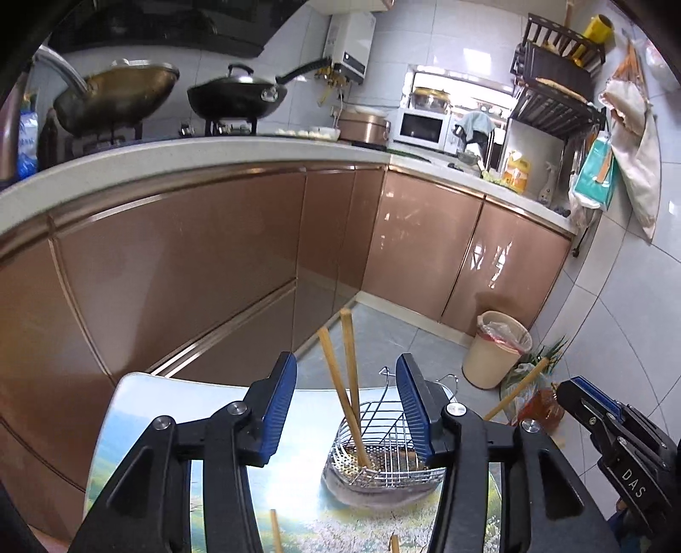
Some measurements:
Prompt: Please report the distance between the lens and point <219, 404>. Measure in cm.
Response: Looks like 33.4 centimetres.

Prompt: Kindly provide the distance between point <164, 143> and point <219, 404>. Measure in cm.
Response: About 38.8 centimetres, straight-line.

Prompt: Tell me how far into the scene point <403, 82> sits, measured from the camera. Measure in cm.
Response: That's 125.3 centimetres.

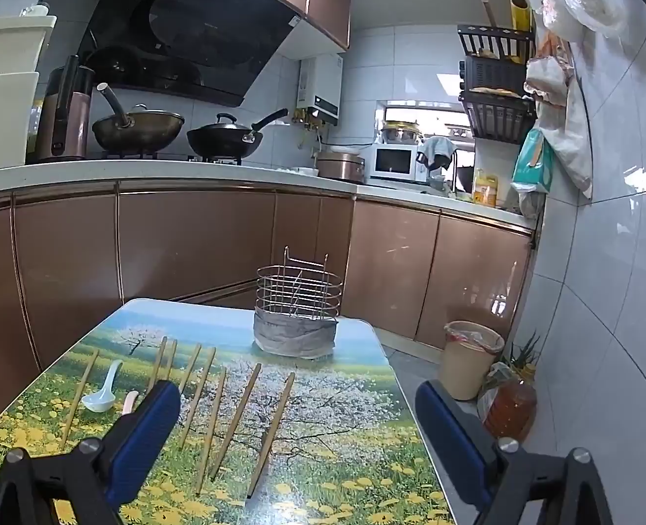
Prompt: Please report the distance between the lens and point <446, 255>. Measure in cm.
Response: Looks like 129.7 centimetres.

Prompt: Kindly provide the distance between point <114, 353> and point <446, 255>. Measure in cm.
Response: About 129.2 centimetres, straight-line.

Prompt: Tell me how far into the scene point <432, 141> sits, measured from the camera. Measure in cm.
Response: That's 153.5 centimetres.

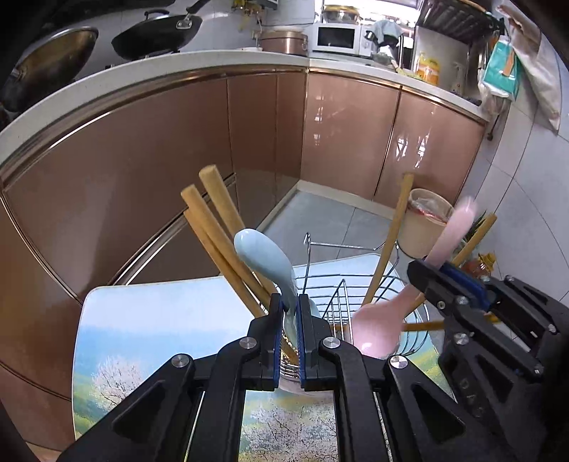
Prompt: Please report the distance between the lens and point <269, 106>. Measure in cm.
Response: Looks like 67.5 centimetres.

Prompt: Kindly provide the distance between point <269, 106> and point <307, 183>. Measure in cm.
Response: About 63.0 centimetres, straight-line.

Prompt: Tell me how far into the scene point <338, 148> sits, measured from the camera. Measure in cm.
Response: That's 103.5 centimetres.

